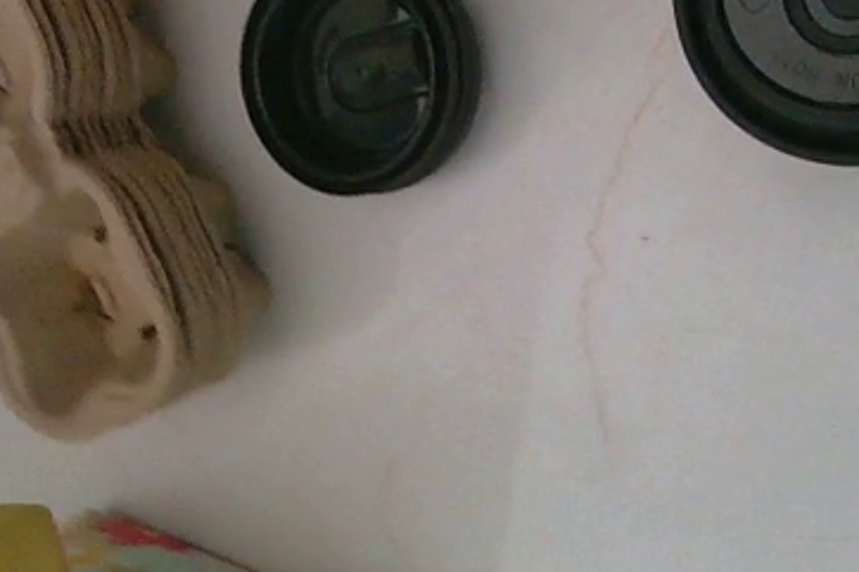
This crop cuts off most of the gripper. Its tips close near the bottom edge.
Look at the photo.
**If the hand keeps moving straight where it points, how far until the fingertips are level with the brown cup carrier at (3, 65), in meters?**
0.316m

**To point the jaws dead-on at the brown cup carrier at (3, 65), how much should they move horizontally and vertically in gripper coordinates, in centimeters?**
left 22.4cm, down 4.7cm

